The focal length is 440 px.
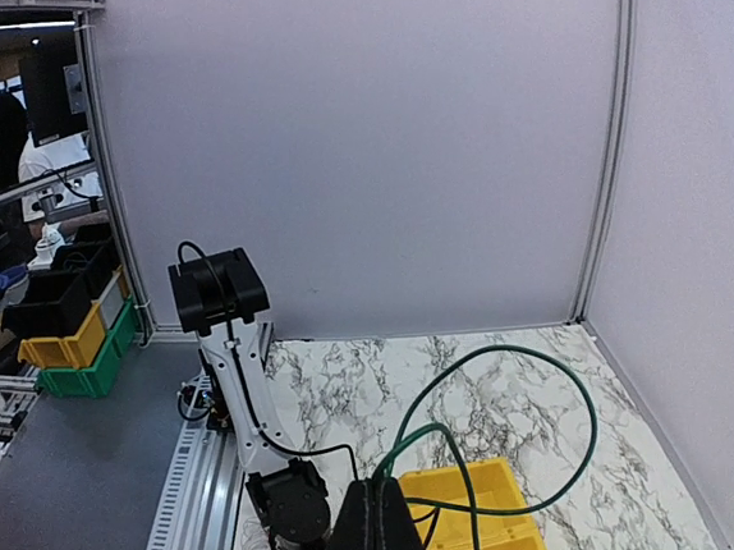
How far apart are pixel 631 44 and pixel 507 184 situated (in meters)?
0.404

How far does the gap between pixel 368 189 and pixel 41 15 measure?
2.275 feet

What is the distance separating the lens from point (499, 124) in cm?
78.7

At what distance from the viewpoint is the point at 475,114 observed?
77.7cm

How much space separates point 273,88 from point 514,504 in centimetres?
76.5

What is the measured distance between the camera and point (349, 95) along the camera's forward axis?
0.752 m

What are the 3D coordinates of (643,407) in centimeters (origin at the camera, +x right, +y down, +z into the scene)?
(52.5, 25.2, 69.9)

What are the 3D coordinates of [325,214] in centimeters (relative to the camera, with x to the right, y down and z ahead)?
(-8.2, -11.9, 86.2)

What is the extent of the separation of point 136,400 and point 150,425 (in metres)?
0.081

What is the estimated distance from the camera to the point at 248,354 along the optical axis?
42.4cm

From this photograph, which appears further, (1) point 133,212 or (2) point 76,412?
(1) point 133,212

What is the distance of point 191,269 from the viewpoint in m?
0.445

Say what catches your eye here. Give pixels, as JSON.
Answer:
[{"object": "green cable", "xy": [593, 426]}]

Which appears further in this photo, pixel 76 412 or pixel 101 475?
pixel 76 412

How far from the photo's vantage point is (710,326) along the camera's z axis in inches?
21.61

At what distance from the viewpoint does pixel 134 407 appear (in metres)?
0.736

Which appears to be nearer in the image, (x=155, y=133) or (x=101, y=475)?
(x=101, y=475)

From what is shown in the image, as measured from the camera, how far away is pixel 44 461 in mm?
599
